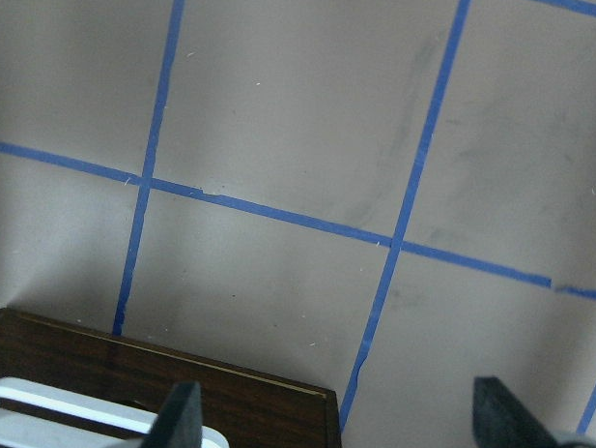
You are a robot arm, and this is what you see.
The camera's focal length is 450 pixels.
> Guess how far the point at (80,431) is from the lens.
A. 116 millimetres
B. 306 millimetres
C. 189 millimetres
B
> Guess how far the point at (578,265) is from the lens.
A. 913 millimetres
B. 424 millimetres
C. 197 millimetres
D. 91 millimetres
B
> Guess how far the point at (483,88) is from the lens.
A. 217 millimetres
B. 399 millimetres
B
> Guess how far the point at (131,44) is from the lens.
A. 43 millimetres
B. 401 millimetres
C. 90 millimetres
D. 191 millimetres
B
> Guess how far the point at (163,431) is from the lens.
A. 162 millimetres
B. 114 millimetres
C. 81 millimetres
B
